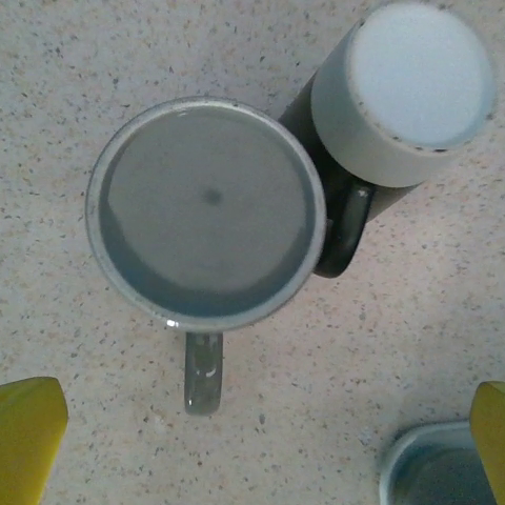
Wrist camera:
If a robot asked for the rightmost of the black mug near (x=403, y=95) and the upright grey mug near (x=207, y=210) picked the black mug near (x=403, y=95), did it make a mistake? No
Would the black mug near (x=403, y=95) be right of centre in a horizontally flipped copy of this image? No
